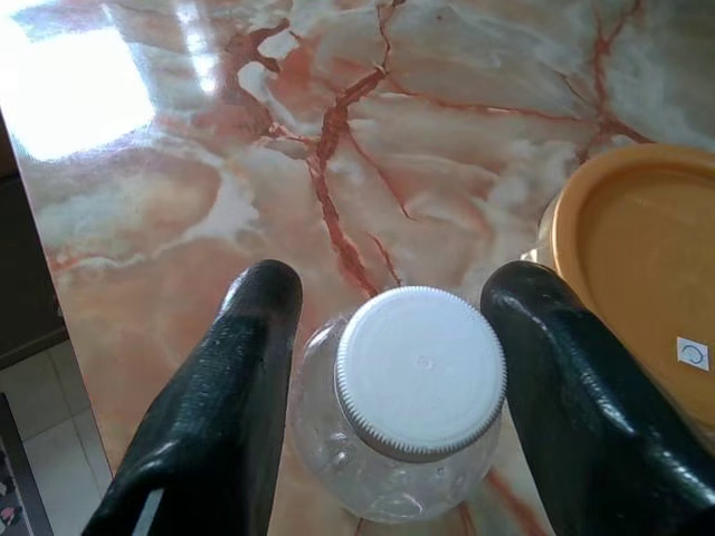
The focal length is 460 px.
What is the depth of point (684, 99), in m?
0.307
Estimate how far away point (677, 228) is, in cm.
19.5
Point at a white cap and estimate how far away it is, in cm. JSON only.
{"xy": [420, 367], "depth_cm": 7.7}
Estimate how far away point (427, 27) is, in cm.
31.9
